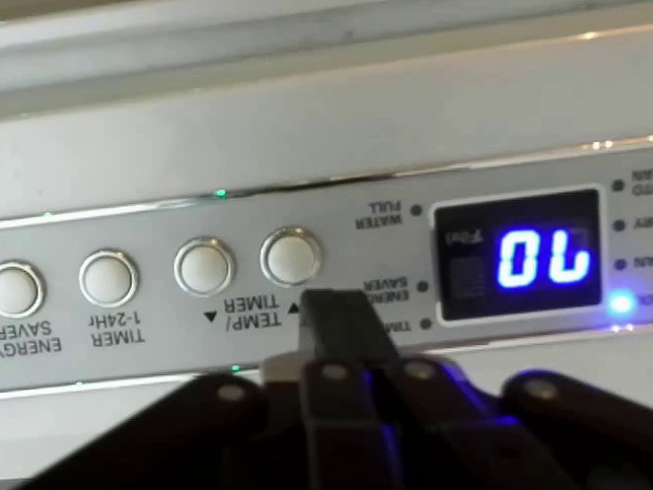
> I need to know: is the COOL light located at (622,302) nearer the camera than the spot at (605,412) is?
No.
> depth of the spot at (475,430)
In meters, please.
0.107 m.
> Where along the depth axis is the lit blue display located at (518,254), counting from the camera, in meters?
0.199 m.
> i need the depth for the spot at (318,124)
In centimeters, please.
18.8 cm.
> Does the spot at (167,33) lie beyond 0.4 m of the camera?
No.
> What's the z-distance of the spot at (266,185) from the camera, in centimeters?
19.0 cm.
